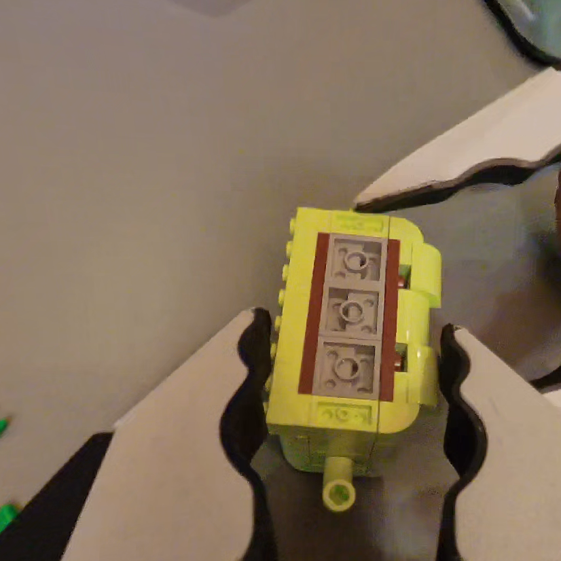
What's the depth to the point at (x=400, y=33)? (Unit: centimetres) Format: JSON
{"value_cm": 28.9}

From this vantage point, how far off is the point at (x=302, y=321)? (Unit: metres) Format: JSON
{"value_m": 0.137}

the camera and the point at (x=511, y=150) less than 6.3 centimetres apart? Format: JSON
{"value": false}

